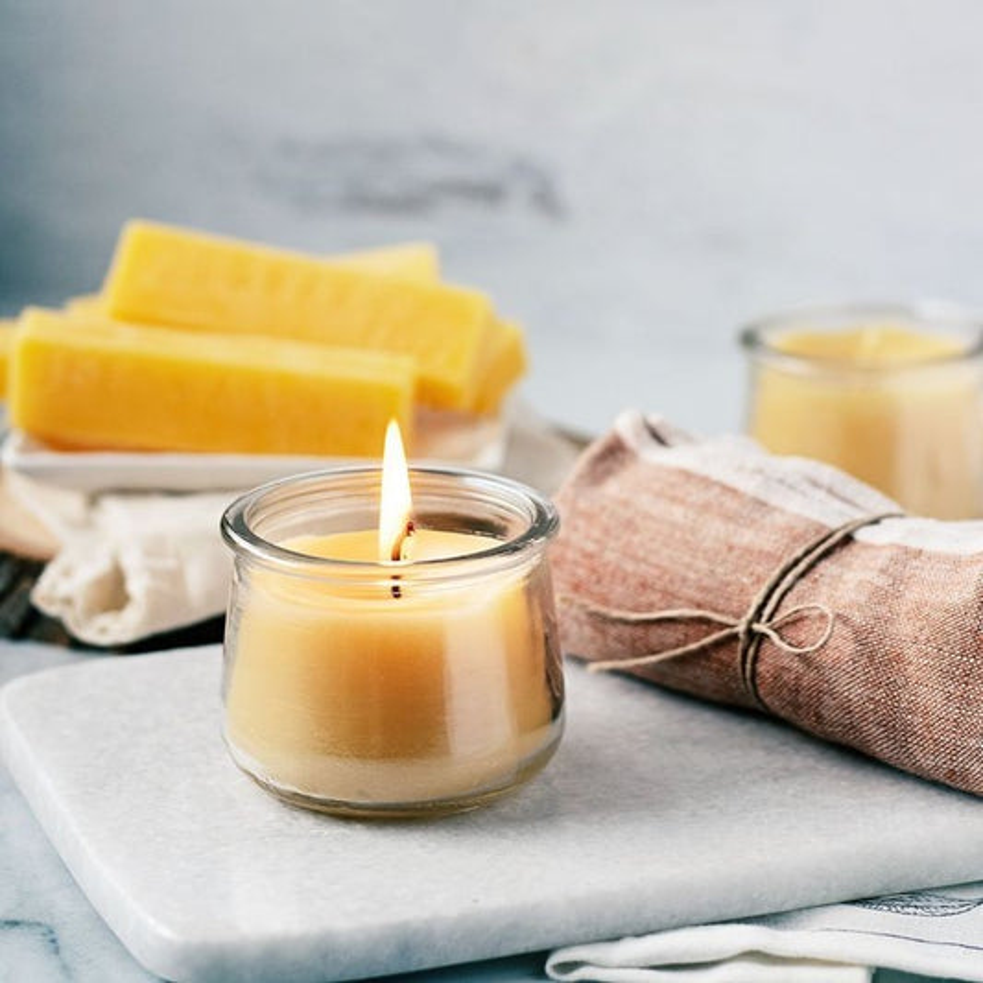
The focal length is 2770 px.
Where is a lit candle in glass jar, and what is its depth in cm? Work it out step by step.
Pixel: (393, 639)
Opposite edges: (390, 439), (397, 812)
Span in the image = √((397 - 390)² + (812 - 439)²) = 373 px
True span ≈ 8.1 cm
Distance from the camera = focal length × true span / span in the image = 2770 × 8.1 / 373 = 60.2 cm
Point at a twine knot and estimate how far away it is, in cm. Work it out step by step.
Pixel: (749, 620)
Opposite edges: (591, 668), (897, 513)
Span in the image = √((897 - 591)² + (668 - 513)²) = 343 px
True span ≈ 8.0 cm
Distance from the camera = focal length × true span / span in the image = 2770 × 8.0 / 343 = 64.6 cm
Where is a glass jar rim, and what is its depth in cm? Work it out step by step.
Pixel: (425, 568)
Opposite edges: (222, 528), (557, 521)
Span in the image = √((557 - 222)² + (528 - 521)²) = 335 px
True span ≈ 7.4 cm
Distance from the camera = focal length × true span / span in the image = 2770 × 7.4 / 335 = 61.2 cm
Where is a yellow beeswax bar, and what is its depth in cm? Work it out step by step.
Pixel: (201, 390)
Opposite edges: (13, 375), (408, 404)
Span in the image = √((408 - 13)² + (404 - 375)²) = 396 px
True span ≈ 12.0 cm
Distance from the camera = focal length × true span / span in the image = 2770 × 12.0 / 396 = 83.9 cm
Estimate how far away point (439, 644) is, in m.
0.593
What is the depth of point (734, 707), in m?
0.667
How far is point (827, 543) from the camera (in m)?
0.647
